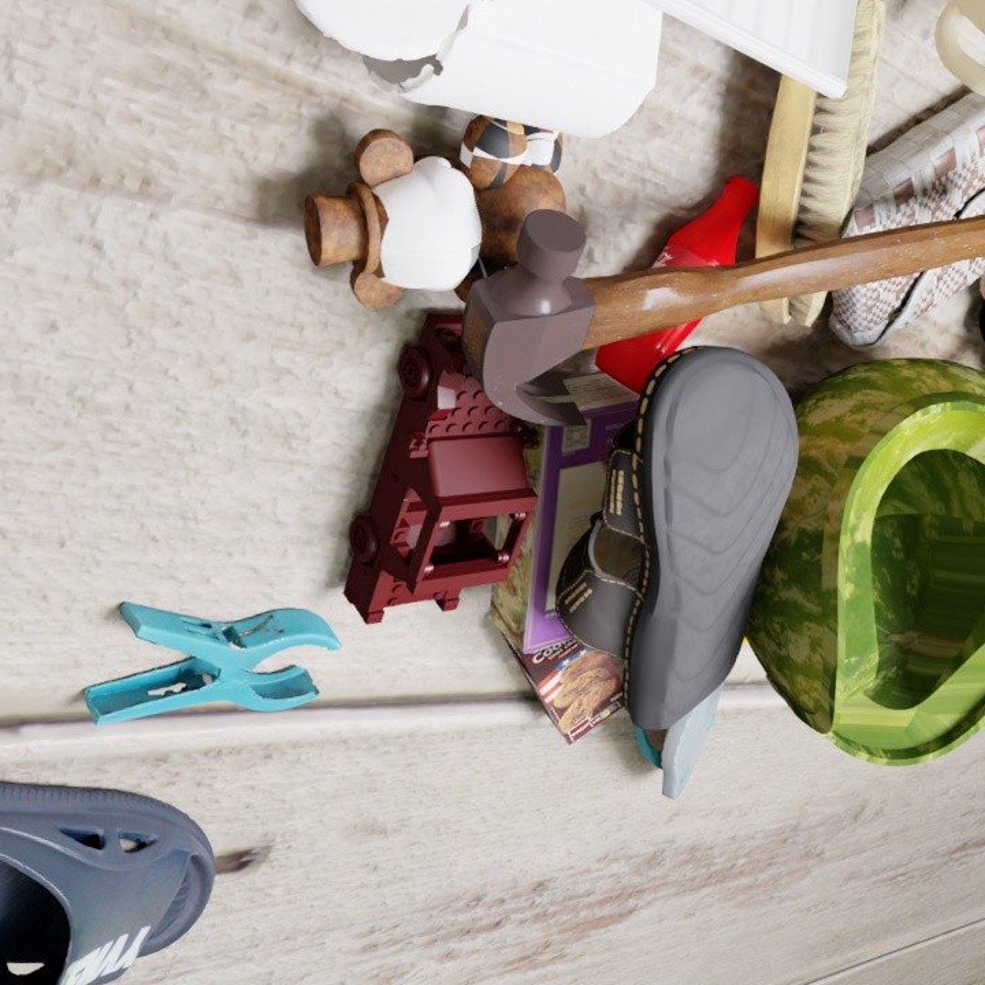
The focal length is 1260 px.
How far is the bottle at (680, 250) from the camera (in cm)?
63.5
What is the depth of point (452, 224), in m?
0.48
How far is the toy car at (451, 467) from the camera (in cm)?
61.7
